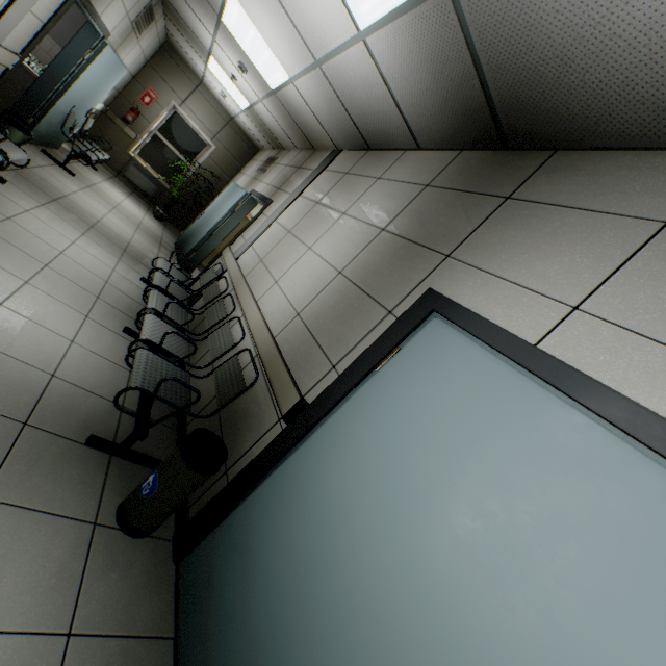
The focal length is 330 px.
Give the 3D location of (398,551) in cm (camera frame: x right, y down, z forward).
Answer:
(24, 82, 125)

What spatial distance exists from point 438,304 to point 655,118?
1.19 m

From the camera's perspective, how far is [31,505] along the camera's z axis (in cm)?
162

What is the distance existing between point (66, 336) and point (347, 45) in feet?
10.9

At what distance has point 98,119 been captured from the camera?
8.05m

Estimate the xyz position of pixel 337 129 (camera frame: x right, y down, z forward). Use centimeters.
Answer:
(6, -255, 417)

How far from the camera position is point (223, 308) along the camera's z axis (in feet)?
12.1

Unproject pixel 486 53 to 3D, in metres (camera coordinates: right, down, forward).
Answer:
(0.84, -1.54, 1.83)

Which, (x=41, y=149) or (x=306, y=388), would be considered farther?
(x=41, y=149)

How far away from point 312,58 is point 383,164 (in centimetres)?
124

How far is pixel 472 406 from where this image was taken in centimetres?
138

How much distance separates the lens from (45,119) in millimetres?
5219

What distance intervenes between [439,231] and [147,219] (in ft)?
25.7

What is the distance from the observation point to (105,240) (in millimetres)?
4867

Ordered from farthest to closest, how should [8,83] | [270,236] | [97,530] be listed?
[8,83], [270,236], [97,530]

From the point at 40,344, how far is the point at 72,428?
77cm

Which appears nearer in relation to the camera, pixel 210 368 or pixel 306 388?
pixel 306 388

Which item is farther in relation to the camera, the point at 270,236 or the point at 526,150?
the point at 270,236

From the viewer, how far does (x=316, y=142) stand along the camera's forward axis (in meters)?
5.14

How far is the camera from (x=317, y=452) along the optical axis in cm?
176

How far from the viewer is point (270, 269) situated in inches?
147

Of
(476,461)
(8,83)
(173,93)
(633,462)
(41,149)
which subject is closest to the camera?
(633,462)

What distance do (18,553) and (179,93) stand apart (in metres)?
10.2
